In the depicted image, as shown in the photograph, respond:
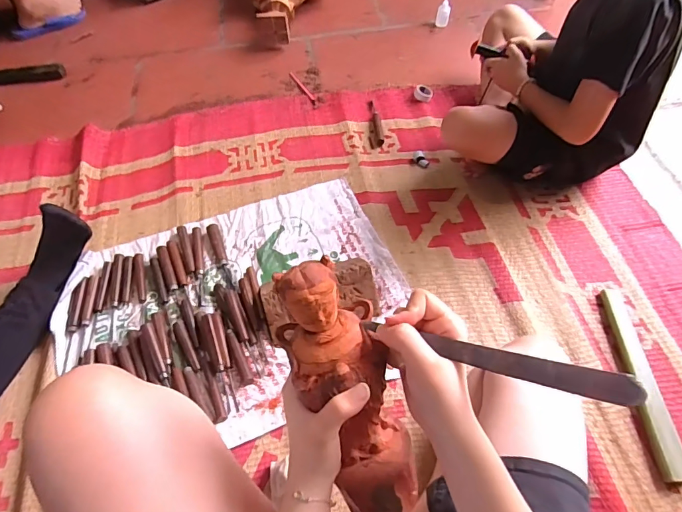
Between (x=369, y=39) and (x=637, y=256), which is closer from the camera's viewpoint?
(x=637, y=256)

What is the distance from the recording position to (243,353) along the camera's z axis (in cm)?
76.0

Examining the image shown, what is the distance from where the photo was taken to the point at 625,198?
37.19 inches

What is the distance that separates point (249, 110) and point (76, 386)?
91.7 centimetres

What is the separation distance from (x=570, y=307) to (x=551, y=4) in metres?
1.06

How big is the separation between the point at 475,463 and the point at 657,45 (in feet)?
2.27

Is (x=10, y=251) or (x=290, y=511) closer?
(x=290, y=511)

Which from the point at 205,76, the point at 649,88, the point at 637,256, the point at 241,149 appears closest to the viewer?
the point at 649,88

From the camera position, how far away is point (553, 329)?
788 millimetres

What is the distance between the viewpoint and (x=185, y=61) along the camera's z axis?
1.29 m

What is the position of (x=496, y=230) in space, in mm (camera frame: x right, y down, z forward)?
(331, -53, 915)

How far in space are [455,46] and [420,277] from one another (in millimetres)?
791

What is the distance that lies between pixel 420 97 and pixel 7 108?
1.12m

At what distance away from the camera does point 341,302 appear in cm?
78.0

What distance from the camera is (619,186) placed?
960 millimetres

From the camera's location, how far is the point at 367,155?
40.87 inches

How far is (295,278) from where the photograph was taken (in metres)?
0.32

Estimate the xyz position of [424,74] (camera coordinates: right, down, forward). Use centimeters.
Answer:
(23.2, -50.0, 119.8)

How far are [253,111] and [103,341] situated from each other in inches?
26.58

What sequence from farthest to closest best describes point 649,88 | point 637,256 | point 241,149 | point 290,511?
point 241,149 > point 637,256 > point 649,88 > point 290,511

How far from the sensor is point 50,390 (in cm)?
35.5

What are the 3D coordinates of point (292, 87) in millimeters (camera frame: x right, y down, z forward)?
(-134, -464, 1190)
